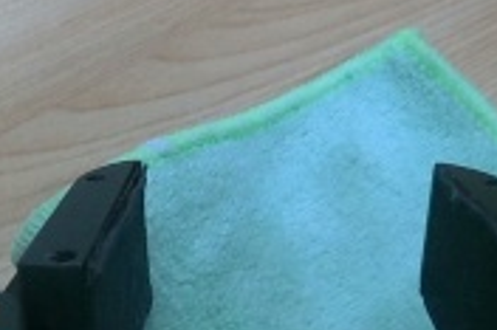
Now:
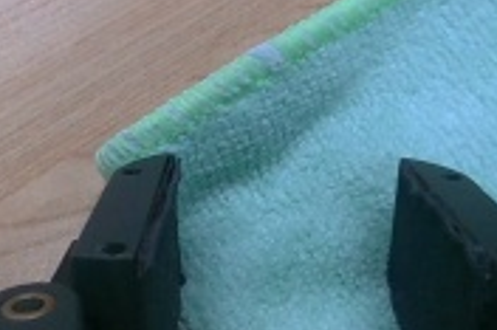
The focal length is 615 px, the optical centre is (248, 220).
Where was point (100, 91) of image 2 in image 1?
[79, 61]
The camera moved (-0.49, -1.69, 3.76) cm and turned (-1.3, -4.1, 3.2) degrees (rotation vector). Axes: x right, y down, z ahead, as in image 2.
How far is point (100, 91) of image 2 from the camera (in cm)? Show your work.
Same point in image 1: (79, 61)
Lens distortion: small
Corrected for the turn = (79, 61) rotated by (1.3, 4.1, -3.2) degrees = (116, 57)
Parallax in y = 57 - 91 = -34 px
Pixels from centre = 57 - 220 = -163 px
Depth = (focal length · move down - pixels from centre · move ahead) / parallax = (615 · (-1.69) - (-163) · 3.76) / (-34) = (-1039.35 - (-612.88)) / (-34) = -426.47 / (-34) = 12.5 cm
